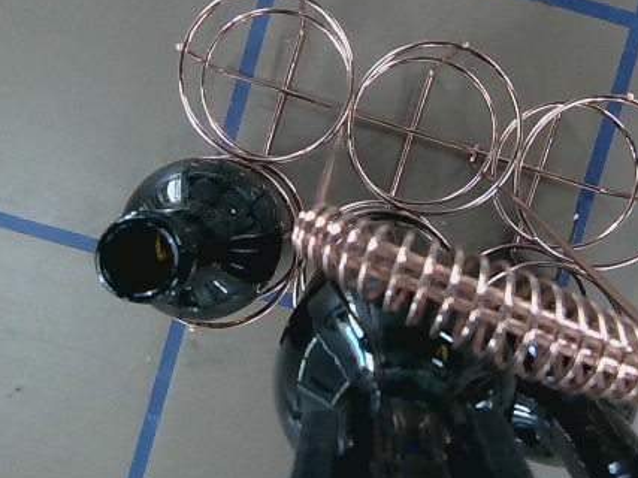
Query: What is the direct line distance between pixel x=24, y=315 and pixel x=540, y=280, in cm? Leave out the unit.
Result: 42
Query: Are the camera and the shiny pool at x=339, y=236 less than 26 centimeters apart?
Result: not in view
Query: Judge whether pixel x=459, y=451 lies more than 6 centimeters away from the camera.
Result: yes
Query: Tell me how far into the scene the wine basket at x=420, y=126 sits, measured from the camera. [cm] Leave out the unit.
Result: 44
Query: Depth of the coiled handle at x=498, y=302 from the viewer, in cm? Leave out the unit.
Result: 13
